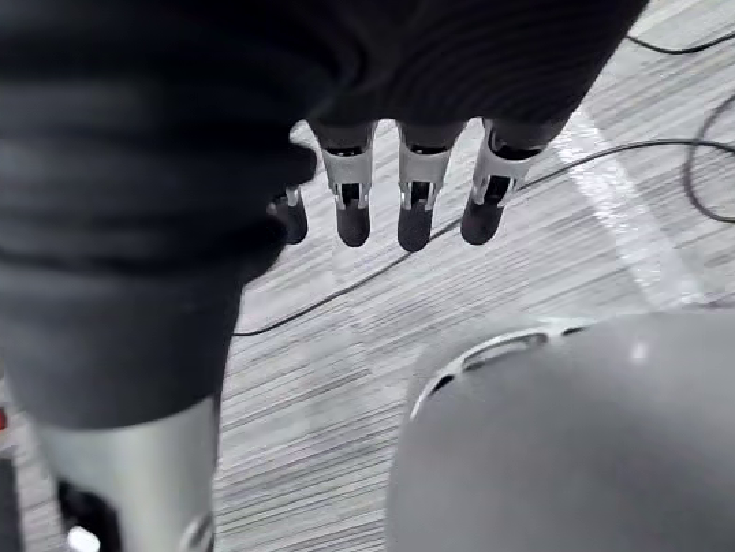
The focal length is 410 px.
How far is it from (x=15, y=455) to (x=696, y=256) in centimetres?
119.9

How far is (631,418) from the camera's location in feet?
0.457

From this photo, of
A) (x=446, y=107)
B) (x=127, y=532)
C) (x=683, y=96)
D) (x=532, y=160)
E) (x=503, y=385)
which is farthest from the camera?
(x=683, y=96)

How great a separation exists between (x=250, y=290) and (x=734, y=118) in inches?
28.77

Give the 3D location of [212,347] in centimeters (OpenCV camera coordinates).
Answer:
(-2.4, 1.1, 6.3)

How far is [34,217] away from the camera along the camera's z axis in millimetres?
45

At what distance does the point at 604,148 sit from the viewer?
0.614 meters

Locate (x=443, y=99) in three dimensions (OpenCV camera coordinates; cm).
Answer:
(1.5, -3.6, 8.9)

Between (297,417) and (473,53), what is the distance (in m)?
0.641

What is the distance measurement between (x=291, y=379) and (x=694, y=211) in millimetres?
609

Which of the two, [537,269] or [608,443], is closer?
[608,443]

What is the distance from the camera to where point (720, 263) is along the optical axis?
545 mm

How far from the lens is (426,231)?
18.6 cm

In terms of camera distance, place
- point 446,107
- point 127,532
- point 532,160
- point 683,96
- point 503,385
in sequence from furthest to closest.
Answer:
point 683,96 → point 503,385 → point 532,160 → point 446,107 → point 127,532

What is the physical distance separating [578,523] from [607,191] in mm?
575

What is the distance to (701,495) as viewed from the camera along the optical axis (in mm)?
119

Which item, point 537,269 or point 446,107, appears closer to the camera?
point 446,107

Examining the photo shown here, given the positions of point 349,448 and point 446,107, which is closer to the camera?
point 446,107

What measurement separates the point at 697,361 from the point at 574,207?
20.20 inches

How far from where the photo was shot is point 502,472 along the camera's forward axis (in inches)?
5.80

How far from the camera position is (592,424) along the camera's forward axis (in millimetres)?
144

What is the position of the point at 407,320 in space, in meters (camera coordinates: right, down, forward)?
(0.062, 0.069, 0.636)

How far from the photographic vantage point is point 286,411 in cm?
65.1
